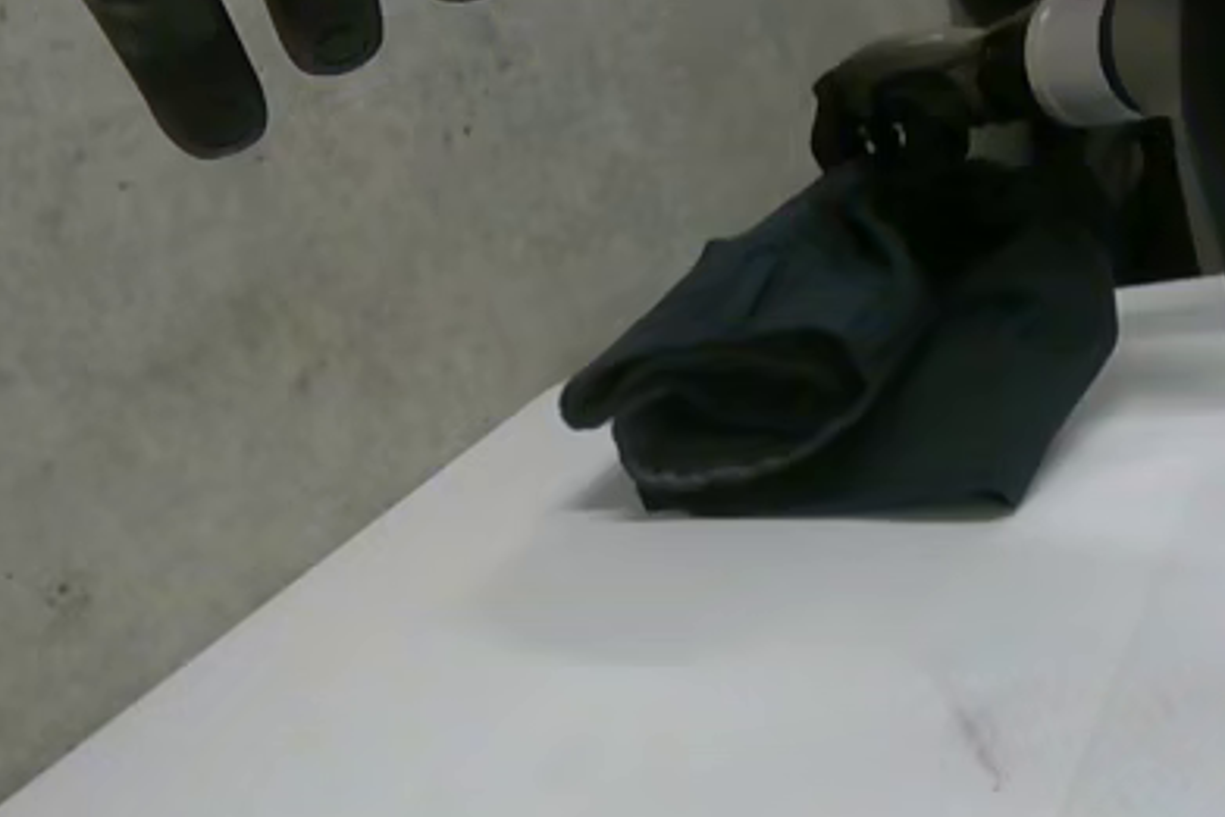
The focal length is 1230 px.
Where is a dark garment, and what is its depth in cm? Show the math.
Location: (881, 352)
Edges: (616, 347), (1114, 331)
Apparent size = √((1114 − 616)² + (347 − 331)²) = 498 px
True size ≈ 25.2 cm
Depth = focal length × true size ÷ apparent size = 1230 × 25.2 ÷ 498 = 62.2 cm
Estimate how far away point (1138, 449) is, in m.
0.56
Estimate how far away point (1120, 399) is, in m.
0.61
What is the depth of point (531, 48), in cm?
100.7
